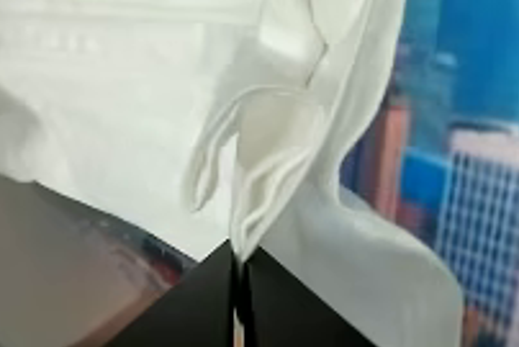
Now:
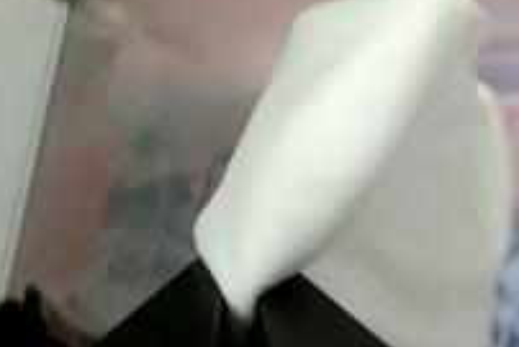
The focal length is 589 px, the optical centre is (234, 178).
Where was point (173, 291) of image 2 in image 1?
on the gripper
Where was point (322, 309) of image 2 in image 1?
on the gripper
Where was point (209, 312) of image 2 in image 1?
on the gripper
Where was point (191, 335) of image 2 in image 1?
on the gripper
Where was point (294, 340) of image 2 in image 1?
on the gripper
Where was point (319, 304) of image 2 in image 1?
on the gripper
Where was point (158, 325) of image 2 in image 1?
on the gripper
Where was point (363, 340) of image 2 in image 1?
on the gripper
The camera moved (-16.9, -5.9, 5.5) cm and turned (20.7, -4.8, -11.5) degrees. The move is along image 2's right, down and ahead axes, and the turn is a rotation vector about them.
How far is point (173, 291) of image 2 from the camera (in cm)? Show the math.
Match in image 1: it moves with the camera, so can't triangulate
Estimated depth: about 15.3 cm
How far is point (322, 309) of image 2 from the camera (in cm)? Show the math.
Match in image 1: it moves with the camera, so can't triangulate
Estimated depth: about 14.6 cm
